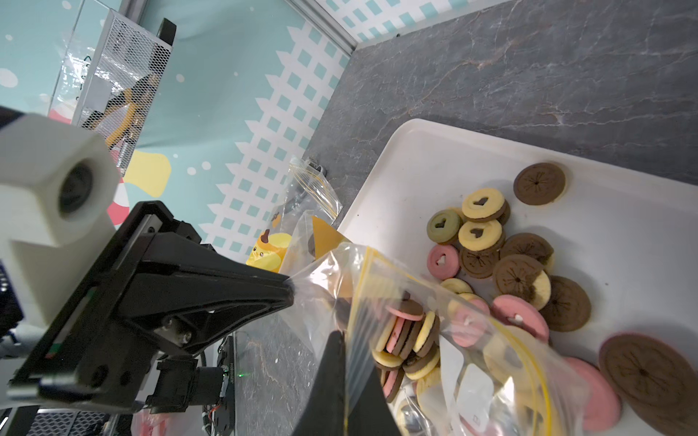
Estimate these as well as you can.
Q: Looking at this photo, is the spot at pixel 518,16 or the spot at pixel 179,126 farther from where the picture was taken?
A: the spot at pixel 179,126
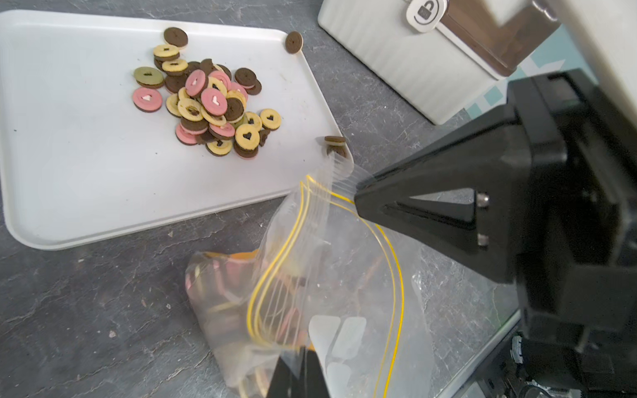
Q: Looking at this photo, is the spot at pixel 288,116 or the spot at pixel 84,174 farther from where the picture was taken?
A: the spot at pixel 288,116
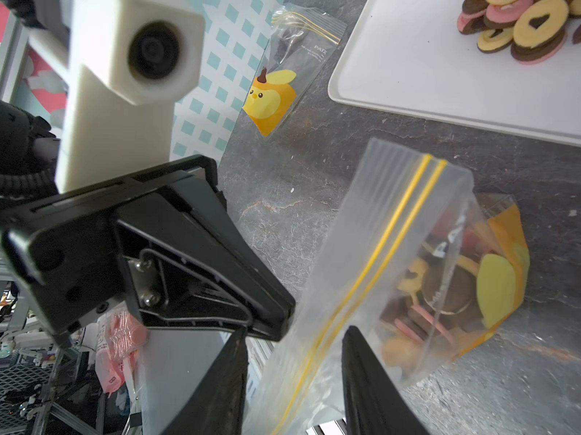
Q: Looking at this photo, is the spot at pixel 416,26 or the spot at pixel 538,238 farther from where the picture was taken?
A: the spot at pixel 416,26
